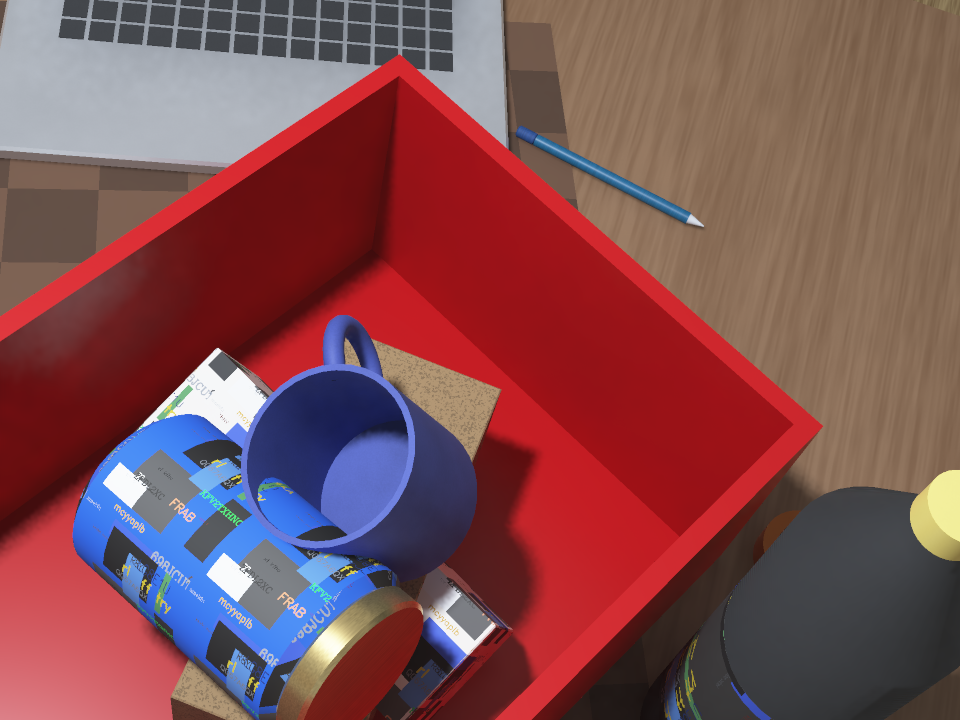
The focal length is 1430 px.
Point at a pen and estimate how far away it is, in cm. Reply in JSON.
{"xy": [607, 176], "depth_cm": 96.5}
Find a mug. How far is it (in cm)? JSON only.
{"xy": [363, 460], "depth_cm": 70.9}
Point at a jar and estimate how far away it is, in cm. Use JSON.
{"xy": [243, 577], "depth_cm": 61.1}
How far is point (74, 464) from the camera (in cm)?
80.7
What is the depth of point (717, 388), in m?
0.728
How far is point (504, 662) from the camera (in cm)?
79.1
